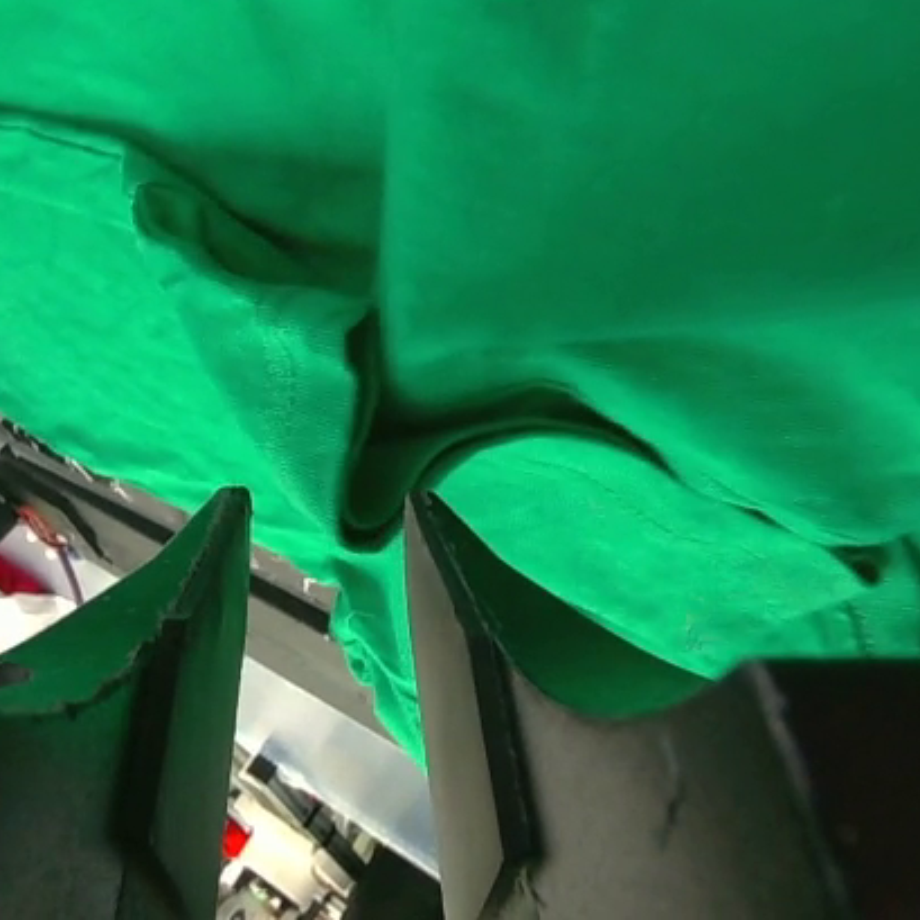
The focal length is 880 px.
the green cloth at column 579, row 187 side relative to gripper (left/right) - Right
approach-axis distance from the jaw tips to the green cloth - 0.021 metres
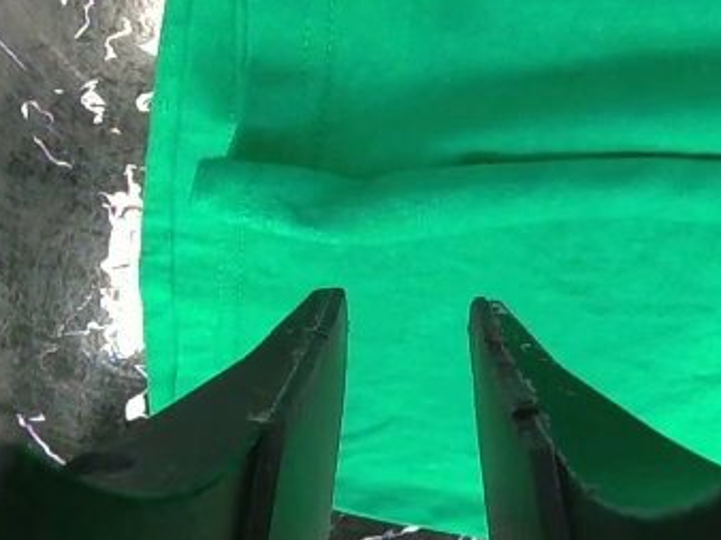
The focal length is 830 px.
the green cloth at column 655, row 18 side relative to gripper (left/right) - Right
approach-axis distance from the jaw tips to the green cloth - 0.080 metres
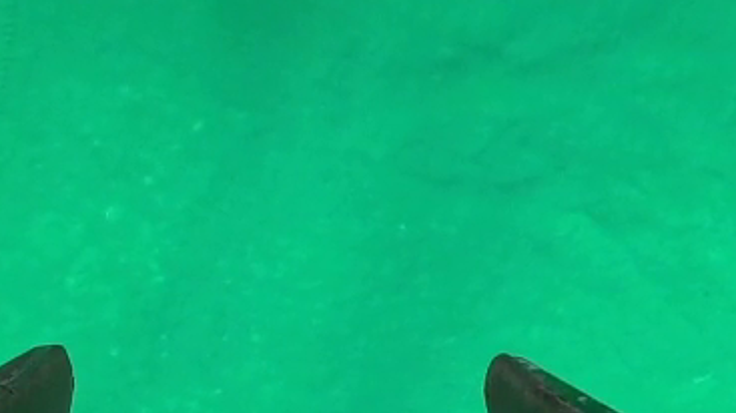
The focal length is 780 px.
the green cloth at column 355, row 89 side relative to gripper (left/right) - Right
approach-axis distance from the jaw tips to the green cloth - 0.132 metres
